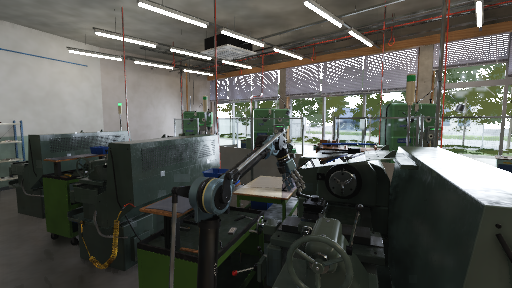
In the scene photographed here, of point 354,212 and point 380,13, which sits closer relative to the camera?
point 354,212

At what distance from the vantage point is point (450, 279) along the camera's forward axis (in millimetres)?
757

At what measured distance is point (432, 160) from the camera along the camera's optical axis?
1.36 meters

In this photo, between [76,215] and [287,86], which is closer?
[76,215]

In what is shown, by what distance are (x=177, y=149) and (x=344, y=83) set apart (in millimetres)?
5488

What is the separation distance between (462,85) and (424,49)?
1.11 m

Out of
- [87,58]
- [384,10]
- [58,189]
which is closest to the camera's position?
[58,189]

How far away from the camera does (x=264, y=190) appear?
257.4 centimetres

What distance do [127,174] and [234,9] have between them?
4.08 meters

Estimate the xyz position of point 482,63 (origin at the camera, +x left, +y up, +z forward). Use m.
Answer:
(-4.490, 1.596, 5.090)

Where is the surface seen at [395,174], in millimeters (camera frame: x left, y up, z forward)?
(-1097, -240, 2020)

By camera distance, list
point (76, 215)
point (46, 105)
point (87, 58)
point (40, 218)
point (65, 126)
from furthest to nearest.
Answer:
1. point (87, 58)
2. point (65, 126)
3. point (46, 105)
4. point (40, 218)
5. point (76, 215)

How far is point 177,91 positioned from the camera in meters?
9.76

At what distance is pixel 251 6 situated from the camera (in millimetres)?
4957

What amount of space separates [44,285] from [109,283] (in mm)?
602

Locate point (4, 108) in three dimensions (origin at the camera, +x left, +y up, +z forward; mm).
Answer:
(5603, 791, 5721)

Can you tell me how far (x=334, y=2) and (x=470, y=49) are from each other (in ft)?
9.83

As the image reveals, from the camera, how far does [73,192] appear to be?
2.73 meters

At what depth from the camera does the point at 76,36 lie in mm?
6723

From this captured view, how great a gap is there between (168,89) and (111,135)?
5.04m

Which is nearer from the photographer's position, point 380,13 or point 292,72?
point 380,13

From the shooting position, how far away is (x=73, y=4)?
486.7cm

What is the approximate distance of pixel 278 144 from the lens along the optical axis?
45.78 inches
